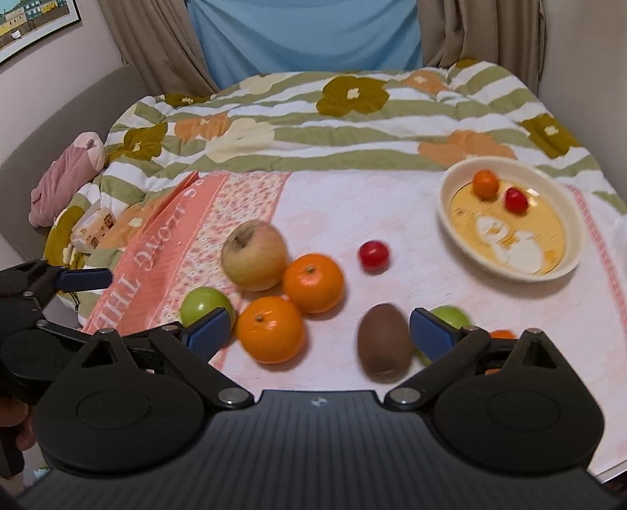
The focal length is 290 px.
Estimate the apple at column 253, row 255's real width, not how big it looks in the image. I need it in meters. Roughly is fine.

0.07 meters

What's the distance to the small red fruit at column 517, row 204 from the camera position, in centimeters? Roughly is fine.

30 centimeters

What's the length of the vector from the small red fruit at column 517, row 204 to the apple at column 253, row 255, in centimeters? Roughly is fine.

32 centimeters

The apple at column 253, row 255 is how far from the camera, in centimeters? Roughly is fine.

28 centimeters

